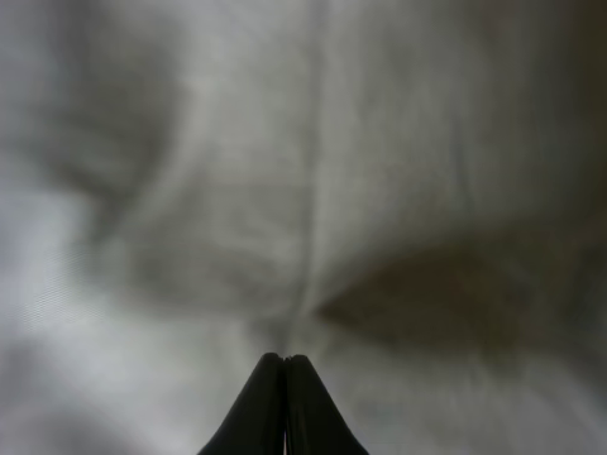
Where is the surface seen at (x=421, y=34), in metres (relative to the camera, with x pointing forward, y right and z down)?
(0.091, 0.026, -0.042)

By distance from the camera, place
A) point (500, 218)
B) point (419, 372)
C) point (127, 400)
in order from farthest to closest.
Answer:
1. point (127, 400)
2. point (419, 372)
3. point (500, 218)

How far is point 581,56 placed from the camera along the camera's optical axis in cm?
7.9

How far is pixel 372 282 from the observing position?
4.47 inches

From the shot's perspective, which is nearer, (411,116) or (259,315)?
(411,116)

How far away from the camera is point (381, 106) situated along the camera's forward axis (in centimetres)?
10.1

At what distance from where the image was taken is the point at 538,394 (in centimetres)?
10.3

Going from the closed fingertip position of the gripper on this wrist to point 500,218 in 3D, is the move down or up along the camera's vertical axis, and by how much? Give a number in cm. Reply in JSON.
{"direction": "up", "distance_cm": 3.7}

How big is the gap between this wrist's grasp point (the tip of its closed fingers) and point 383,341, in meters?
0.035

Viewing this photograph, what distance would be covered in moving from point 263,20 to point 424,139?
0.053 metres

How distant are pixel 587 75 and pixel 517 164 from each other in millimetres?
20

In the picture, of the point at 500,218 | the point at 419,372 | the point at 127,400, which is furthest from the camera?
the point at 127,400

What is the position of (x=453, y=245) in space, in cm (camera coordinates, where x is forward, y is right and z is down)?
(10.2, 3.6, 0.4)

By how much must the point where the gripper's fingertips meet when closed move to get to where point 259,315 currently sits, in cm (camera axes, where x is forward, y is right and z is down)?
(3.4, -0.9, -0.7)

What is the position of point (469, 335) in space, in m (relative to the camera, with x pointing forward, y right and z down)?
(0.106, 0.042, 0.027)

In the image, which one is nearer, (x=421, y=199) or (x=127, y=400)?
(x=421, y=199)

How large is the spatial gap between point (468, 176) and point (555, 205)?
18mm

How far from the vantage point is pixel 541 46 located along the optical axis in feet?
0.267

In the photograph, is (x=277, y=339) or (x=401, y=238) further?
(x=277, y=339)

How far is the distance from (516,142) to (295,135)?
0.178 feet

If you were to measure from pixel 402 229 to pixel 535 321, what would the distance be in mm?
37

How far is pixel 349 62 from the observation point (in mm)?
101

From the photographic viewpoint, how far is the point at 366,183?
0.353ft

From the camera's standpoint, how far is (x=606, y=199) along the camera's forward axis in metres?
0.084

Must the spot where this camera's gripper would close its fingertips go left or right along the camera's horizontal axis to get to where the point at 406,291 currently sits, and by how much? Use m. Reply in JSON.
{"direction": "right", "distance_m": 0.032}

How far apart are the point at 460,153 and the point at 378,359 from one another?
0.061 m

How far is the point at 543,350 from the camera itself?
100 millimetres
